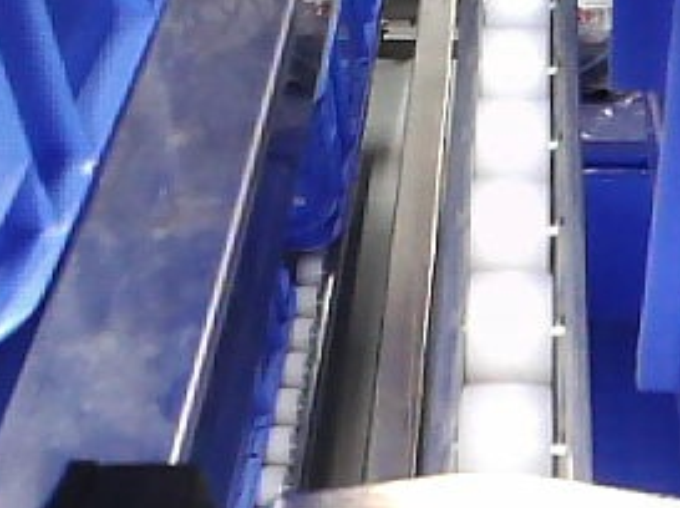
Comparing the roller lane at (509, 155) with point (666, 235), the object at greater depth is the roller lane at (509, 155).
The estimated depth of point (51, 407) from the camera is 26.0 centimetres.
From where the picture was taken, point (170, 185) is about 29.7 centimetres away.
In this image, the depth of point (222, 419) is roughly 27.2 centimetres.
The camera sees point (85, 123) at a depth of 31.8 centimetres.
